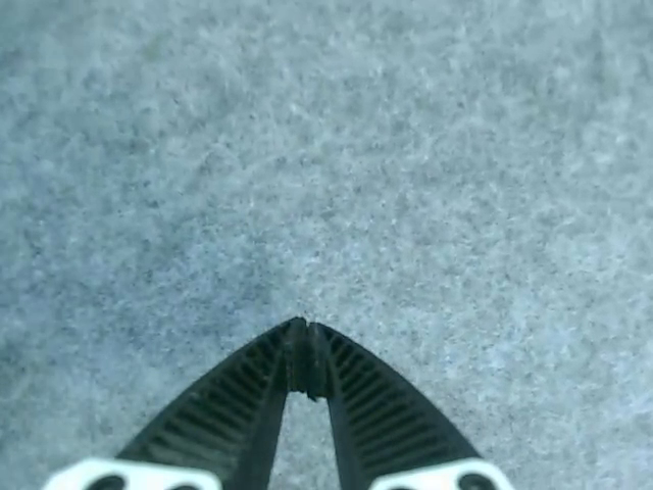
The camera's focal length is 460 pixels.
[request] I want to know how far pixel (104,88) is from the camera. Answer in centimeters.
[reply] ~12.7 cm
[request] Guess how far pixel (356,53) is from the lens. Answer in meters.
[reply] ~0.127 m
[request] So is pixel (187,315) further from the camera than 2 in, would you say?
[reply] yes
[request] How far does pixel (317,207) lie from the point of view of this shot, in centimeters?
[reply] ~13.3 cm
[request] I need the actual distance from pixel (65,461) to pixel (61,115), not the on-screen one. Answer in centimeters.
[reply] ~10.5 cm
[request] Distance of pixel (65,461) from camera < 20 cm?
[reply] yes
